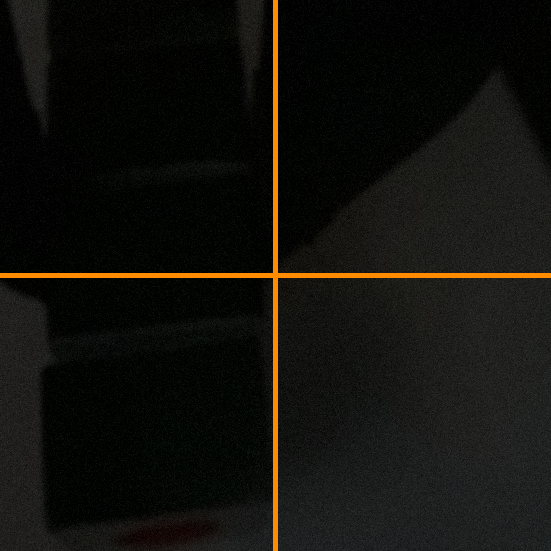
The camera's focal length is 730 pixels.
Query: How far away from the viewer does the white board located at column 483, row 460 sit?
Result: The white board located at column 483, row 460 lies at roughly 18.3 cm from the camera.
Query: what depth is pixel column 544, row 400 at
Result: Along the camera's viewing axis, pixel column 544, row 400 is 18.4 cm out.
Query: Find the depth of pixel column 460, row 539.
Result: The distance between the lens and pixel column 460, row 539 is 18.0 cm.
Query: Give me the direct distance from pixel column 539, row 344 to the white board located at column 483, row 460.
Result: A straight line from pixel column 539, row 344 to the white board located at column 483, row 460 would be 2.5 cm long.
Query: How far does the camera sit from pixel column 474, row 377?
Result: The camera sees pixel column 474, row 377 at a depth of 18.9 cm.
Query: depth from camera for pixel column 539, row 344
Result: Pixel column 539, row 344 sits 18.8 cm from the camera.
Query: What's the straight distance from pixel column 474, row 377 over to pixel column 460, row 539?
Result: The straight-line distance between pixel column 474, row 377 and pixel column 460, row 539 is 3.0 cm.
